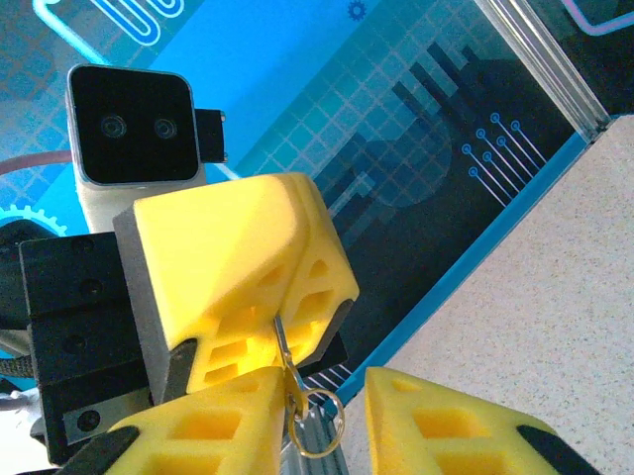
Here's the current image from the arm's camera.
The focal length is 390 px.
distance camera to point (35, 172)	23 inches
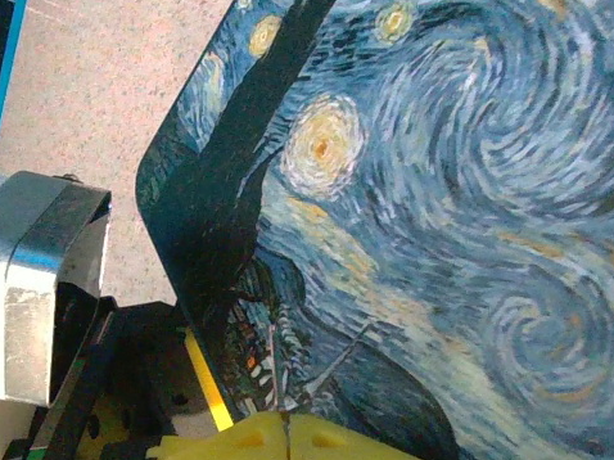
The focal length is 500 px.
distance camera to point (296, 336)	4 inches
